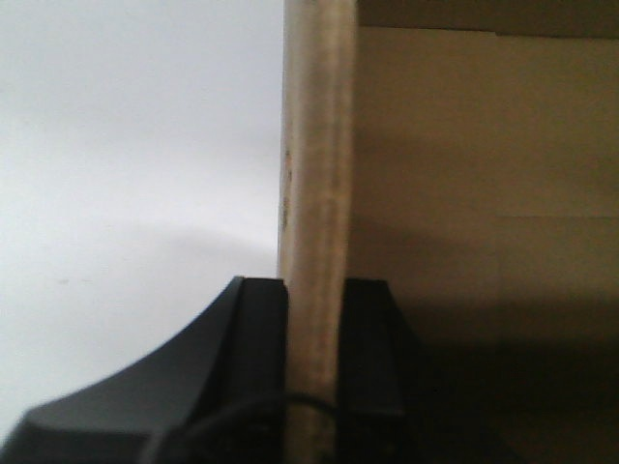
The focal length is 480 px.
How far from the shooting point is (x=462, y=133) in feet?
1.05

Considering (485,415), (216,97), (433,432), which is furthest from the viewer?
(216,97)

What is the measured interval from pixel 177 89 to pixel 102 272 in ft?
0.52

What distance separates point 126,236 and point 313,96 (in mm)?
346

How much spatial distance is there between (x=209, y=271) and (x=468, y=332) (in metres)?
0.20

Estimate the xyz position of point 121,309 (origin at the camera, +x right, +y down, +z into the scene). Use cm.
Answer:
(-13.3, 7.6, 35.7)

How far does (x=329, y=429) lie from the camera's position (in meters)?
0.07

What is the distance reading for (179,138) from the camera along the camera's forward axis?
0.41 meters

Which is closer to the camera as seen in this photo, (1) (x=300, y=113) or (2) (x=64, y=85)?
(1) (x=300, y=113)

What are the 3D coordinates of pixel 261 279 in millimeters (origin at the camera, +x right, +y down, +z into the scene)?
(-8, 16, 107)

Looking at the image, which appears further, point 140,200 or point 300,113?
point 140,200

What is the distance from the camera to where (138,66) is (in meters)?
0.40

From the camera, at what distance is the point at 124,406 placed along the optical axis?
0.06m

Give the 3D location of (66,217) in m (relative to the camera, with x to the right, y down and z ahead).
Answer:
(-0.189, 0.007, 0.389)

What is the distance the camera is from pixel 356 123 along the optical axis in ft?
1.03

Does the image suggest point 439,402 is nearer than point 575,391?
Yes

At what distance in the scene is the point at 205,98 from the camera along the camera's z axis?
1.302 feet

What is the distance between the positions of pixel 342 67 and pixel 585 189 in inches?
12.48

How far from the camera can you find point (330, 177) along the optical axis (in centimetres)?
7.1

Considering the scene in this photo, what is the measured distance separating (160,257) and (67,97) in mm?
171

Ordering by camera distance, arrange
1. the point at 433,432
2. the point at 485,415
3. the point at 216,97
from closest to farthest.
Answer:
the point at 433,432 → the point at 485,415 → the point at 216,97

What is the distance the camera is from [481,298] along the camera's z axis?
30.9 cm

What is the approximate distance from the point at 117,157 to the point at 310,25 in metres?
0.38
